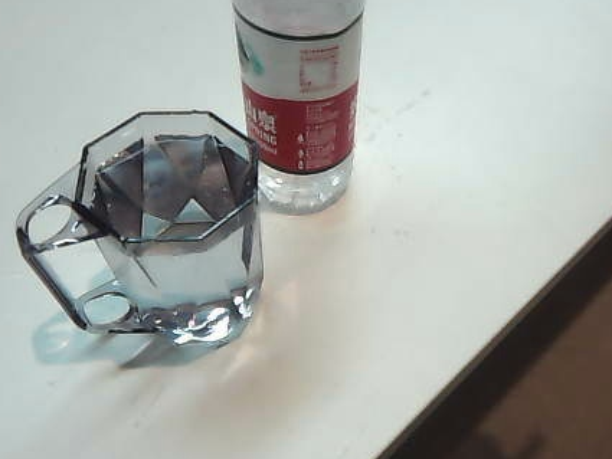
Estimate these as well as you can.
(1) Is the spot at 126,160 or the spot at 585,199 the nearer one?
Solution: spot at 126,160
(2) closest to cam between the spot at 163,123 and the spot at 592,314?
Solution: spot at 163,123
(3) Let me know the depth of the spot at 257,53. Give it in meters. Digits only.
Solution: 0.325
